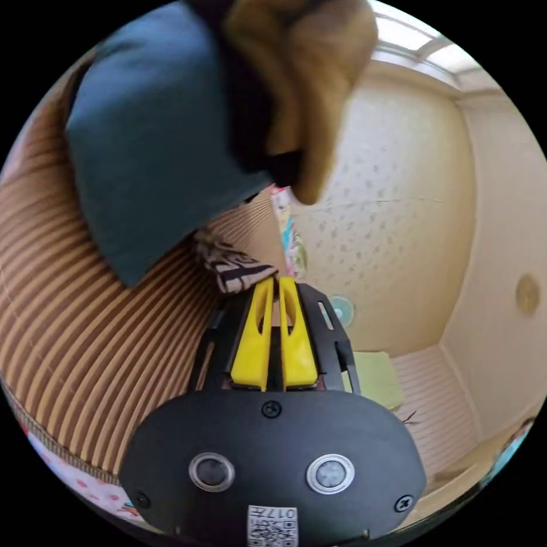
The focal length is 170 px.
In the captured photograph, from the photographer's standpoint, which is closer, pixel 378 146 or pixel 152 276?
pixel 152 276

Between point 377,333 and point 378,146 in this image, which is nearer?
point 378,146

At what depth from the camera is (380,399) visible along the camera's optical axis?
65.38 inches

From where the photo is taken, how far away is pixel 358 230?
5.154ft

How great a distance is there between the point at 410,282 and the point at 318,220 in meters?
1.467

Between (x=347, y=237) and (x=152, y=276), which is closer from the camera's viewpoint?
(x=152, y=276)

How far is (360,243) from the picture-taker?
163.0 centimetres

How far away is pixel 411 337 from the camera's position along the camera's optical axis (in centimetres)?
209.9

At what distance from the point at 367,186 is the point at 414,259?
3.529ft

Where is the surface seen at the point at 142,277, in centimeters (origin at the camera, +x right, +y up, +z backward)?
(-14.8, -0.4, -15.3)

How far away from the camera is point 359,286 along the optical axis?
186.6 cm

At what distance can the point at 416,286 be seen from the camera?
1.707 meters

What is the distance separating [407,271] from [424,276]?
0.337 m

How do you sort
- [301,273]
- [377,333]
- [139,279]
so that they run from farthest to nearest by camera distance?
[377,333], [301,273], [139,279]

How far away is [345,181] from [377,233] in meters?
0.645

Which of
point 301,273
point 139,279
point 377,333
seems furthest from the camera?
point 377,333

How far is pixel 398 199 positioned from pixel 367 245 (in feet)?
1.961

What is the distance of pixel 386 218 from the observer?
4.706 feet

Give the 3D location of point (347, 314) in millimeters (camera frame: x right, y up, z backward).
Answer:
(815, -454, -1694)

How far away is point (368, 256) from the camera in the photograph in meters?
1.675

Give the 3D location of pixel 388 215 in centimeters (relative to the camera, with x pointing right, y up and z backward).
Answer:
(118.9, 61.1, -141.5)

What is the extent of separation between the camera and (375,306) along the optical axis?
6.405ft

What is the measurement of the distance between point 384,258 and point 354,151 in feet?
3.893
